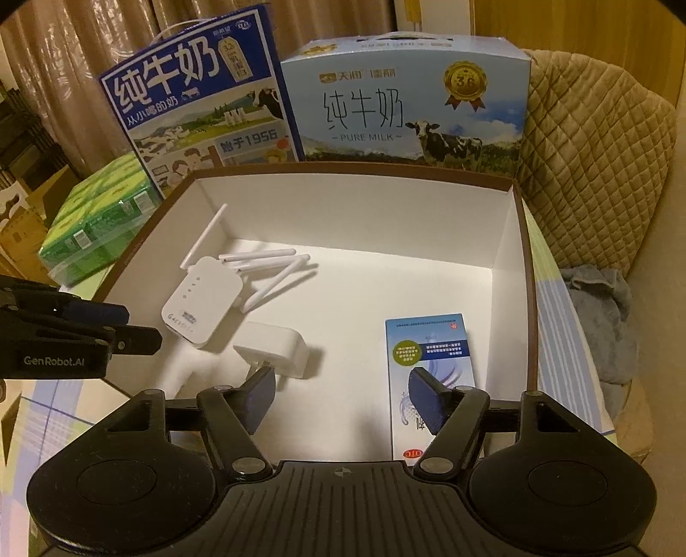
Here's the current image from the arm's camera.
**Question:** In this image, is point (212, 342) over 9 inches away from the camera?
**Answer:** yes

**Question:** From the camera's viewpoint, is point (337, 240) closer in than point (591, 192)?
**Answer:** yes

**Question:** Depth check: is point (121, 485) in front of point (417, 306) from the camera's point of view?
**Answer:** yes

